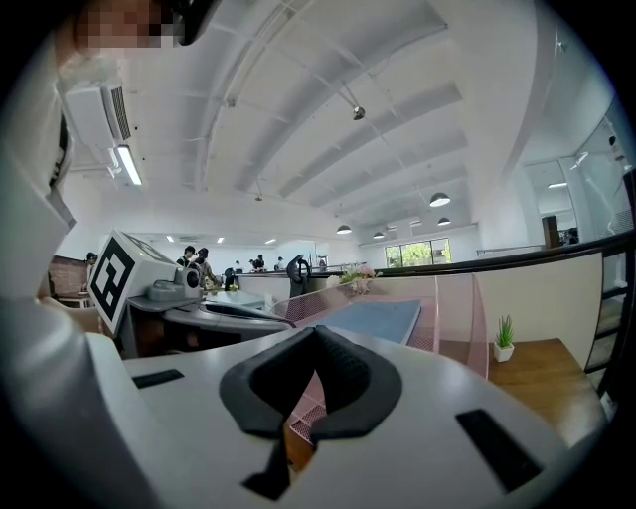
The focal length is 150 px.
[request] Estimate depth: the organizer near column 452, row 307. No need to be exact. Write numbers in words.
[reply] Forty-two centimetres
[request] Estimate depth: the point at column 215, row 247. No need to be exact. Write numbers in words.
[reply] Four hundred thirty-three centimetres
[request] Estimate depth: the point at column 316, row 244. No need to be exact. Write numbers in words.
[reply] Five hundred fifty-two centimetres
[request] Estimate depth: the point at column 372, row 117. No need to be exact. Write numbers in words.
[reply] Two hundred eighteen centimetres
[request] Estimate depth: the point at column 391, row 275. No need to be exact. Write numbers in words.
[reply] Sixty centimetres
